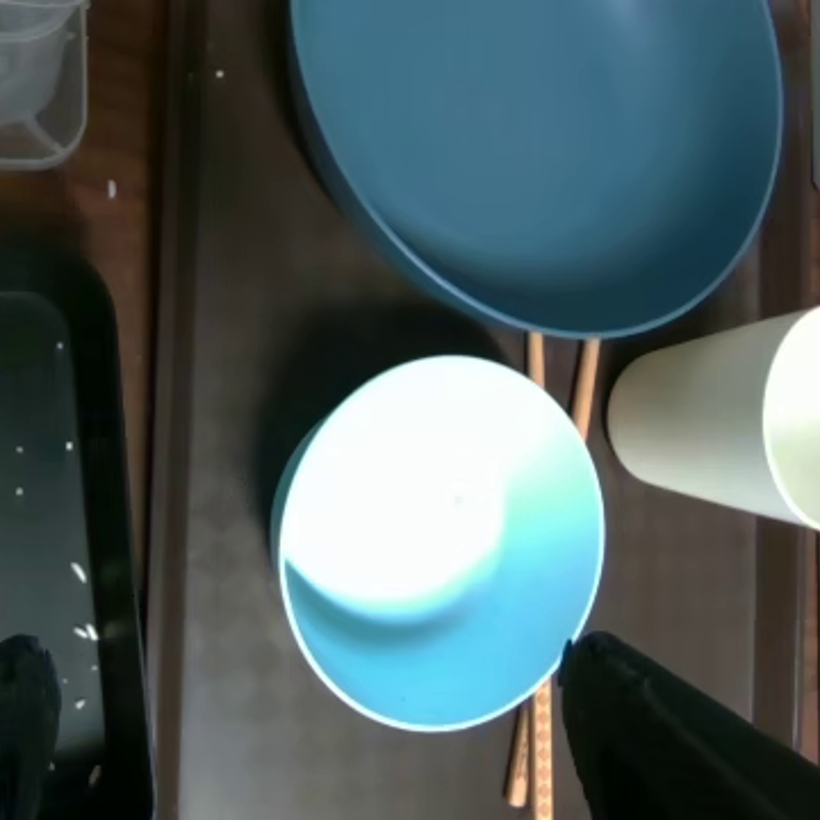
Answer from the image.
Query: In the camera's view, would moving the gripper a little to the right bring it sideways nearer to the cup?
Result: yes
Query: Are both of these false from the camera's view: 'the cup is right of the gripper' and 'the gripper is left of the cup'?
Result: no
